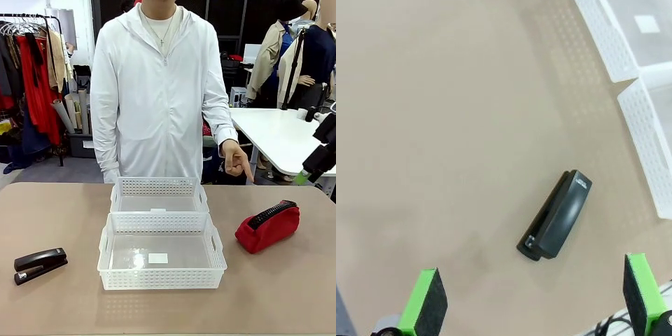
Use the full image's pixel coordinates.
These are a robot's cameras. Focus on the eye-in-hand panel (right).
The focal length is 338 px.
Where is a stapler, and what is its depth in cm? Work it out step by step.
Pixel: (555, 215)
Edge pixels: (531, 259), (585, 175)
Apparent size = √((585 - 531)² + (259 - 175)²) = 100 px
Physical size ≈ 12.0 cm
Depth = focal length · physical size / apparent size = 338 · 12.0 / 100 = 40.6 cm
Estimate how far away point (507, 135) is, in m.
0.425
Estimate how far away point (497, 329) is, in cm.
38.6
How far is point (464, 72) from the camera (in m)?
0.423
